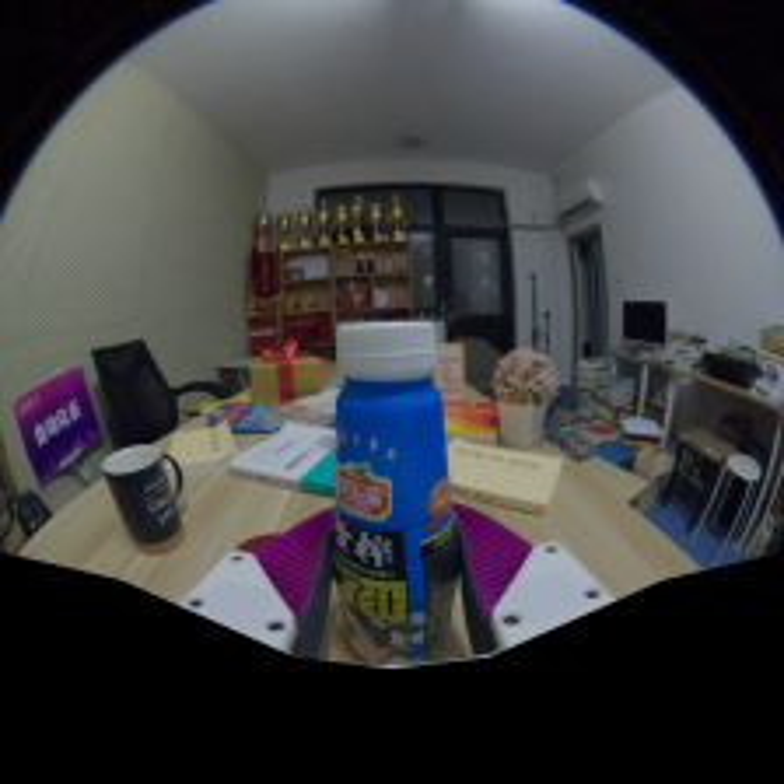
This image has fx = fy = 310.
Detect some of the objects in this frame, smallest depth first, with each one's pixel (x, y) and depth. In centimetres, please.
beige notebook: [512, 477]; 37.6 cm
white book: [281, 460]; 44.8 cm
beige notebook: [194, 449]; 45.8 cm
gold gift box: [288, 379]; 79.6 cm
white book: [638, 428]; 142.6 cm
white air conditioner: [586, 197]; 217.6 cm
gold trophy: [264, 225]; 287.0 cm

